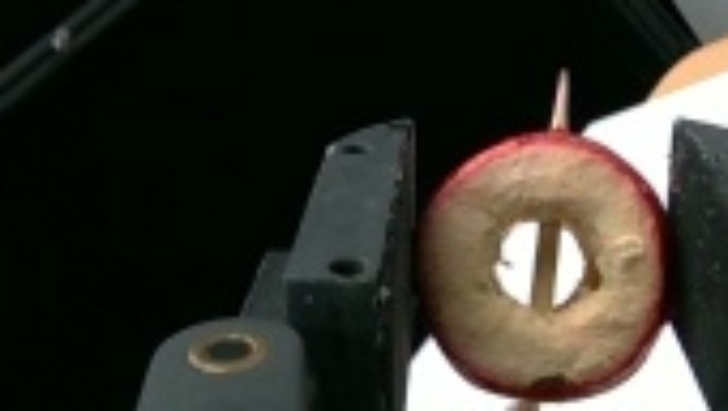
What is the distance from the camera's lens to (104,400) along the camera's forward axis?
1.23m

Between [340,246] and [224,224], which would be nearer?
[340,246]

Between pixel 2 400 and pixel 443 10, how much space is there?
0.83m

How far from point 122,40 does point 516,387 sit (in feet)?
4.18

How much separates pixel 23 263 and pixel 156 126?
0.24m

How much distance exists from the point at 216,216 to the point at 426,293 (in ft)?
4.07

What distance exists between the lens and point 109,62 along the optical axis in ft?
4.19

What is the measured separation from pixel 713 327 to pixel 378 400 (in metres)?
0.03

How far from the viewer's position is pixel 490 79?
1492 mm

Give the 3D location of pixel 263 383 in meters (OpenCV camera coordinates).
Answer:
(-0.007, 0.012, 0.067)

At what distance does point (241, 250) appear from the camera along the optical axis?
1.32 m

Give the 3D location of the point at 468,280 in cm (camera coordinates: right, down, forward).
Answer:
(0.9, 0.7, 8.3)

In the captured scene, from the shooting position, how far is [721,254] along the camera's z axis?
0.269 ft

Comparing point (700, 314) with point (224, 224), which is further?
point (224, 224)

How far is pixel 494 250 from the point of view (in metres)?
0.08

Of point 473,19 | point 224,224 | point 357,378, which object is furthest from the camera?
point 473,19

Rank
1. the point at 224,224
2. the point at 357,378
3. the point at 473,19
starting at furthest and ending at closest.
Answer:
the point at 473,19
the point at 224,224
the point at 357,378

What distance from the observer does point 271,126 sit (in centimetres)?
135.2

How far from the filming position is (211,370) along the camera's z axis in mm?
68

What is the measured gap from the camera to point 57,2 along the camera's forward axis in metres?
1.26

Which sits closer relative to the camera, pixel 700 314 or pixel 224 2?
pixel 700 314

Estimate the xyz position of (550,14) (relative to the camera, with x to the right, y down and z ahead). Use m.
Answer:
(0.316, -0.322, 1.532)

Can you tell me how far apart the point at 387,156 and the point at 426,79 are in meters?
1.37
